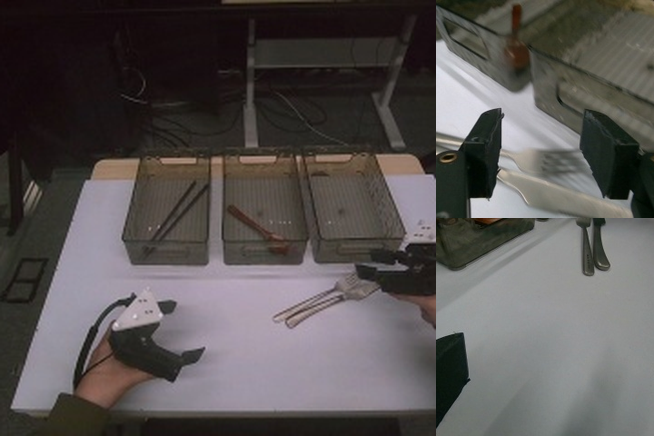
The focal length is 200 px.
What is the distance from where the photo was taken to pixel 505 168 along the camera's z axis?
0.172 meters

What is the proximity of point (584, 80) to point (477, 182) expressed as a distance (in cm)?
10.0

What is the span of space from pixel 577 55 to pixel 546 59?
0.109 metres

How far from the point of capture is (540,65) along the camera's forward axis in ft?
0.526

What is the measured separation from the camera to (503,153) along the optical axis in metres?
0.181

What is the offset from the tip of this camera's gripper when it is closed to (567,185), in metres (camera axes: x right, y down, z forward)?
(0.022, 0.054, 0.051)

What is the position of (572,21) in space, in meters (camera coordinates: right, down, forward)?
(0.027, -0.088, 0.202)

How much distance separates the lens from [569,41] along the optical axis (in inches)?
8.52

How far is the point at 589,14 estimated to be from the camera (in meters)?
0.229

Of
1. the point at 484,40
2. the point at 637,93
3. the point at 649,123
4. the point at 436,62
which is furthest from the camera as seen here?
the point at 436,62

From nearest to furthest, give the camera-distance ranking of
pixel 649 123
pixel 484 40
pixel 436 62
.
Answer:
pixel 649 123, pixel 484 40, pixel 436 62

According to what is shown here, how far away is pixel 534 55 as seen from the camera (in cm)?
15.6

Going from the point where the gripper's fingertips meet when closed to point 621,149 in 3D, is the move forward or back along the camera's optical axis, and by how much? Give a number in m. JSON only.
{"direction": "back", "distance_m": 0.040}

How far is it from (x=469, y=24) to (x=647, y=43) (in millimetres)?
228

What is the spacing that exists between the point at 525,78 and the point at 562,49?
5.1 centimetres

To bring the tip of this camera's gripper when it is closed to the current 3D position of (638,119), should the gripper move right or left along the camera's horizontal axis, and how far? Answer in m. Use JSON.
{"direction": "right", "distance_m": 0.063}

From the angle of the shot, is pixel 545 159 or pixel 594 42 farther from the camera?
pixel 594 42

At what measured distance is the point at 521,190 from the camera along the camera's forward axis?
0.160m

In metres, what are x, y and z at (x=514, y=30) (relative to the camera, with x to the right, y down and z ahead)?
(-0.027, -0.069, 0.171)

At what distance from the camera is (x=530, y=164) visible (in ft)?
0.572

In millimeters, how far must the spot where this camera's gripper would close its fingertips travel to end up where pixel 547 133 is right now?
83

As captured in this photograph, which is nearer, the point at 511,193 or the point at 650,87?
the point at 511,193

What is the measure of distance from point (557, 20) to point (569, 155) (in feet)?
0.453

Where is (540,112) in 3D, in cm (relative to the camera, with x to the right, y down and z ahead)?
(-0.5, 0.3, 20.9)

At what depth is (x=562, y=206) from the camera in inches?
6.05

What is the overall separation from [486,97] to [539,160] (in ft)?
0.319

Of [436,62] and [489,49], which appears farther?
[436,62]
